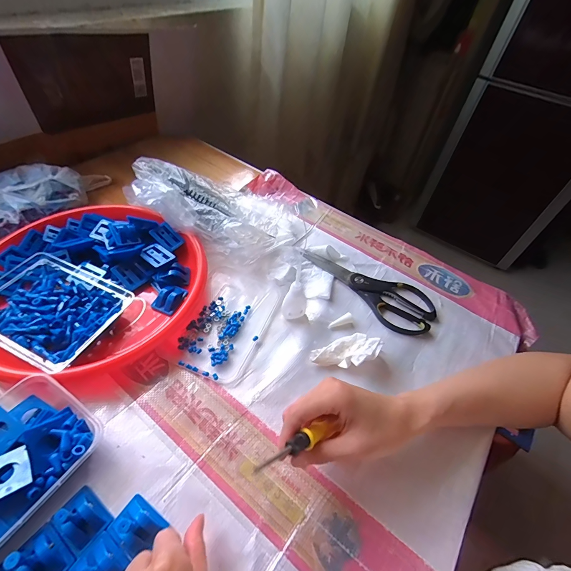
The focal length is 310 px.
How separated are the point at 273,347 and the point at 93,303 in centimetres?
24.5

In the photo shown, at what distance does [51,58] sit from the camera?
1.791ft

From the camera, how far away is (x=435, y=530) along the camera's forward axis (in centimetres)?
29.5

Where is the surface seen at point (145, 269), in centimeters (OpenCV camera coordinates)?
(-20.3, -2.3, 44.2)

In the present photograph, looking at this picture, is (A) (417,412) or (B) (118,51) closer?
(A) (417,412)

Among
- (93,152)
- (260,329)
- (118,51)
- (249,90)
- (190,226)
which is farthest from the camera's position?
(249,90)

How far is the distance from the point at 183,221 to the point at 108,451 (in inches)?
12.03

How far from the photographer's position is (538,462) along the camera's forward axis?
927 mm

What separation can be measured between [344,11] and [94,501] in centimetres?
137.0

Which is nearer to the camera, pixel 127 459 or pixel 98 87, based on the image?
pixel 127 459

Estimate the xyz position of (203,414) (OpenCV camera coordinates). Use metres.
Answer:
(-0.093, 0.146, 0.345)

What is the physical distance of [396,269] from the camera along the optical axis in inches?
20.73

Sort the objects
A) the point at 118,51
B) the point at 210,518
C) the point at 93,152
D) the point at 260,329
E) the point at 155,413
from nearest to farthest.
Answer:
the point at 210,518
the point at 155,413
the point at 260,329
the point at 118,51
the point at 93,152

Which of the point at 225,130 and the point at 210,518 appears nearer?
the point at 210,518

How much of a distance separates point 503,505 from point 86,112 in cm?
153.3

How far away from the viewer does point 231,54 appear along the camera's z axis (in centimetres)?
83.9

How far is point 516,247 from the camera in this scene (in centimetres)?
215.2

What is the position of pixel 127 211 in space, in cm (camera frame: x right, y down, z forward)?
(-26.3, -12.3, 50.6)

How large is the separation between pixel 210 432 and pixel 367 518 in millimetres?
178

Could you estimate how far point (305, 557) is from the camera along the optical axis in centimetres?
27.4

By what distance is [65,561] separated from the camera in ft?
0.846

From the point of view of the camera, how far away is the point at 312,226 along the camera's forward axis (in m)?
0.576
